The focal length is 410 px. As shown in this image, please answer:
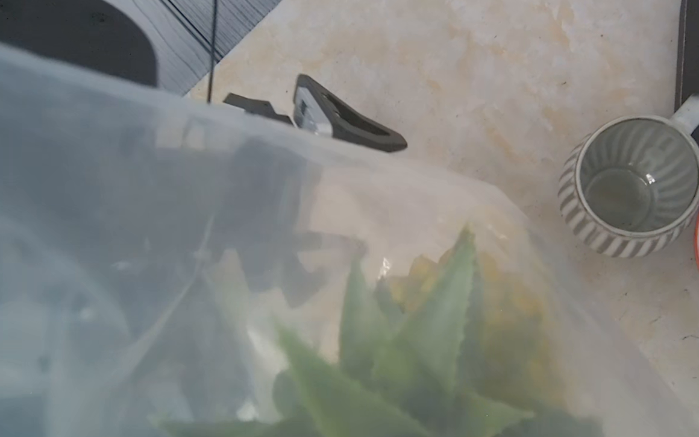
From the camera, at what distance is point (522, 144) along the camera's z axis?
366 mm

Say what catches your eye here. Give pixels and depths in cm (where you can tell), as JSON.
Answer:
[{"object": "striped mug", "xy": [632, 190], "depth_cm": 30.1}, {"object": "pineapple", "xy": [399, 402]}]

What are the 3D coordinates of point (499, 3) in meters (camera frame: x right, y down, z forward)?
(0.156, -0.206, 0.399)

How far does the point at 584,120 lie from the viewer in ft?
1.13

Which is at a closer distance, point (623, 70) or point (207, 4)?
point (623, 70)

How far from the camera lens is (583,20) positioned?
1.177ft

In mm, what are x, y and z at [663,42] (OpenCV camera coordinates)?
(285, -149, 324)

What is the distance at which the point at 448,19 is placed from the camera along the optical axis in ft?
1.38

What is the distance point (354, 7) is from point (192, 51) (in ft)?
0.71

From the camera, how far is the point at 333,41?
0.48 metres

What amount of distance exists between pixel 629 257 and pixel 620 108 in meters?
0.13

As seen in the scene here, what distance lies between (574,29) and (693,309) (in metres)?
0.26

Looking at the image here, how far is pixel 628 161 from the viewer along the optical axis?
298 millimetres

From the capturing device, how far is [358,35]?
1.531 feet

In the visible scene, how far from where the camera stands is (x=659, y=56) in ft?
1.06

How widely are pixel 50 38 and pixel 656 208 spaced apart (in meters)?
0.36

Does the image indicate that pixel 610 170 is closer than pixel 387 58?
Yes
